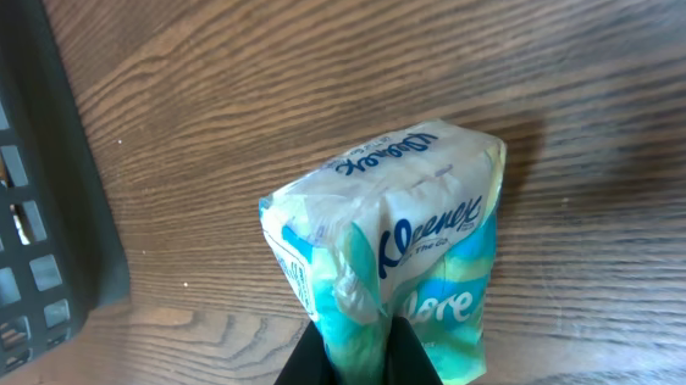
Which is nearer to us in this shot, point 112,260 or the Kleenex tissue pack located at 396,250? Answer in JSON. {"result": "Kleenex tissue pack located at 396,250"}
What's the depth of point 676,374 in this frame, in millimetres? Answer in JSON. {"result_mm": 107}
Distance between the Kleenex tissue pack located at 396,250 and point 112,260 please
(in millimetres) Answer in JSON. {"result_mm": 286}
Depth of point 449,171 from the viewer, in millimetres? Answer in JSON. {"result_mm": 90}
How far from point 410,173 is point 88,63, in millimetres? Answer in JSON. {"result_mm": 274}
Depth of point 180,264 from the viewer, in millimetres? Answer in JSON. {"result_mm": 256}
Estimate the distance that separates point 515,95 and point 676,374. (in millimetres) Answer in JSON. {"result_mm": 90}
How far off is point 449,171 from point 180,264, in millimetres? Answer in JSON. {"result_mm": 217}
